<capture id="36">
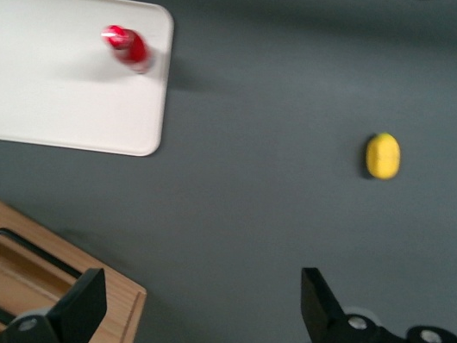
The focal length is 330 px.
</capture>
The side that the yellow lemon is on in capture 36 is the right.
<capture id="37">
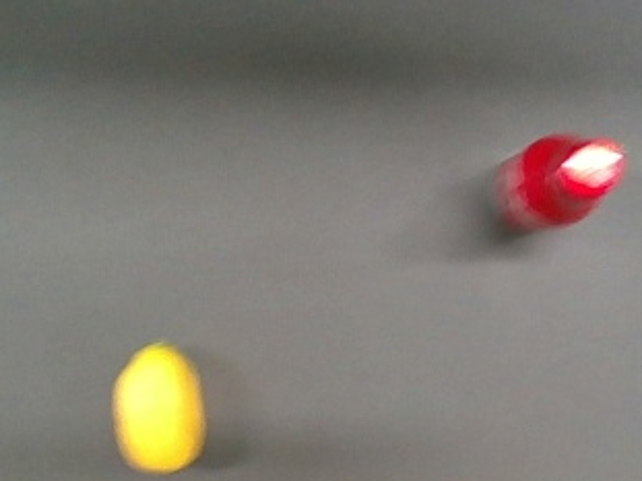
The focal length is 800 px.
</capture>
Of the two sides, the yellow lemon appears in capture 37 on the left.
